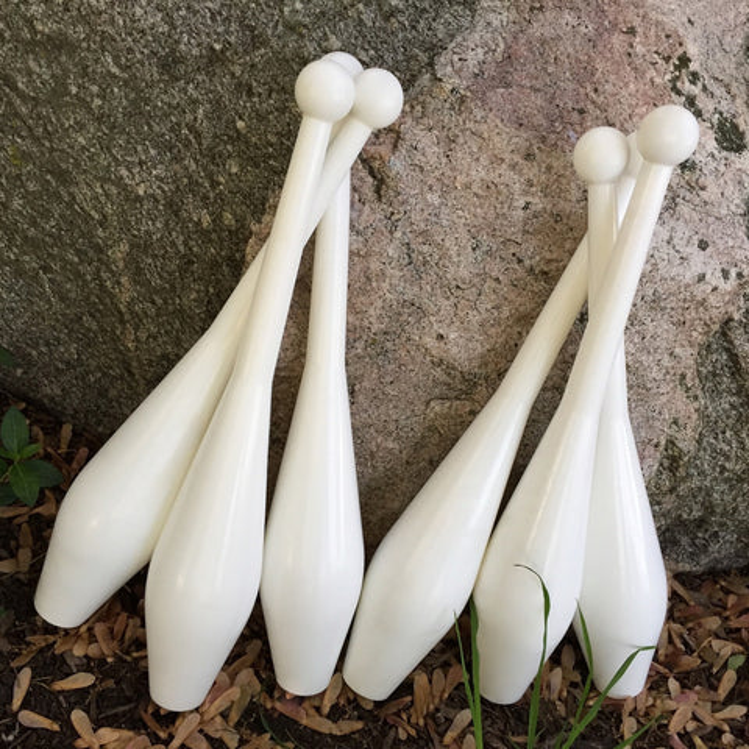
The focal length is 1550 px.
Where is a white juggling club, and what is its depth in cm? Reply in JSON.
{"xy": [234, 448], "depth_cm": 116.7}
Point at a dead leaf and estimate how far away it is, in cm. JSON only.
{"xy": [420, 698], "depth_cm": 127.6}
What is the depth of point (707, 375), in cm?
128.4
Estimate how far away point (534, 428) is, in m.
1.286
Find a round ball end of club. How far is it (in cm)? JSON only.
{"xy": [668, 136], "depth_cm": 112.7}
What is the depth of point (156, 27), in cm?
120.3
